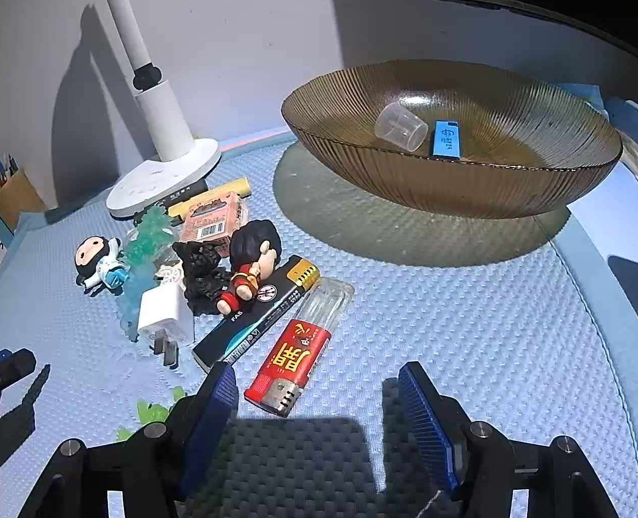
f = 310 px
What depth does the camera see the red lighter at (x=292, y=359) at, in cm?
Depth: 13.6 cm.

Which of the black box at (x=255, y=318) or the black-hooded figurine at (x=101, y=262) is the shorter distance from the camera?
Going with the black box.

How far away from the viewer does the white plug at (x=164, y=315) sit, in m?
It's roughly 0.149 m from the lens.

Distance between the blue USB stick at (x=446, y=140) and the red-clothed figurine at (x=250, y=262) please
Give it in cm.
That's roughly 20.7 cm.

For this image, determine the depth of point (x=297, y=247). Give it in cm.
Depth: 20.5 cm.

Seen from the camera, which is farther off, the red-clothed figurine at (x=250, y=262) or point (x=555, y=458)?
I think the red-clothed figurine at (x=250, y=262).

